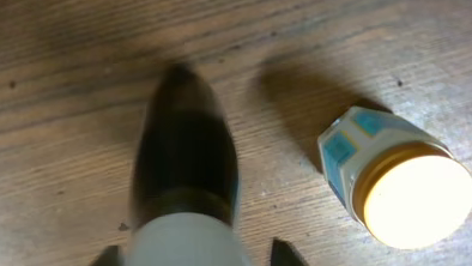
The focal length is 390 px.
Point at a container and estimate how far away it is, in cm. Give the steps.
Pixel: (398, 180)
Edge pixels: (353, 217), (433, 137)
Span in the image = √((433 - 353)² + (217 - 137)²) = 113 px
Real span ≈ 4.1 cm
Distance = focal length × real span / span in the image = 390 × 4.1 / 113 = 14.2 cm
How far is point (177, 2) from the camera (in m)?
0.16
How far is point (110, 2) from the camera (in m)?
0.16
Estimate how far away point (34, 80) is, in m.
0.17
